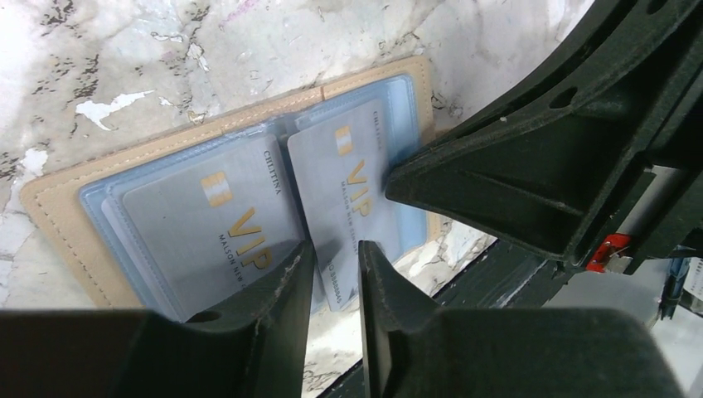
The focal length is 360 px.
Operator: Which object lies further away from the lens, the spot at (x=430, y=201) or the spot at (x=563, y=376)?
Robot: The spot at (x=430, y=201).
Operator: How far off is the spot at (x=231, y=186) from whoever took this picture?
Robot: 0.127 metres.
Operator: Tell me how far into the scene the spot at (x=89, y=72) sits, measured from the camera.
Robot: 0.102 metres.
Operator: Nearer to camera: the spot at (x=535, y=257), or the spot at (x=623, y=222)?
Robot: The spot at (x=623, y=222).
